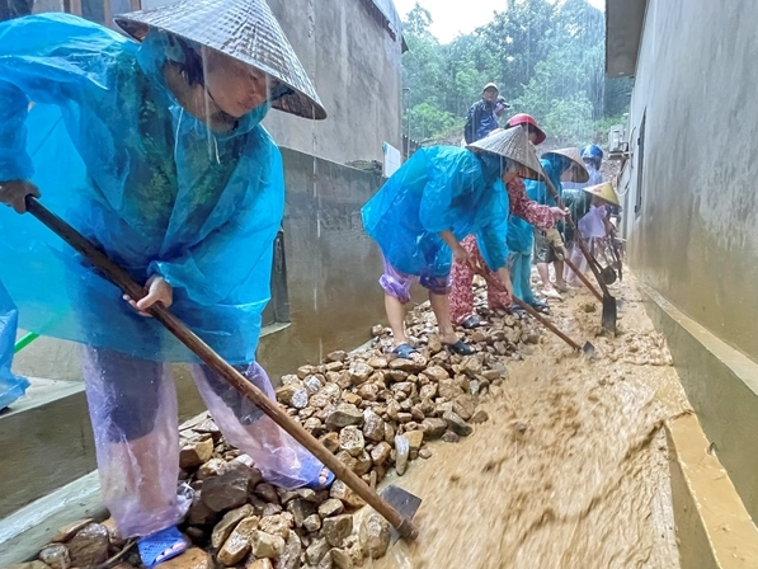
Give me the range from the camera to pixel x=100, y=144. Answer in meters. 1.021 meters, roughly.
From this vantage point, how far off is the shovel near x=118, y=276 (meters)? Somewhere near 1.079 meters.
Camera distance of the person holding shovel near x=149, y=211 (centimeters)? Around 107.8 centimeters.
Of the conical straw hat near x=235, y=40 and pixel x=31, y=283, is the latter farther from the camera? yes
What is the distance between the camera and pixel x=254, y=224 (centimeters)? The camera is 116.8 centimeters from pixel x=254, y=224.
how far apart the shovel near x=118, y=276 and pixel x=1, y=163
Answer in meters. Just about 0.288 meters.
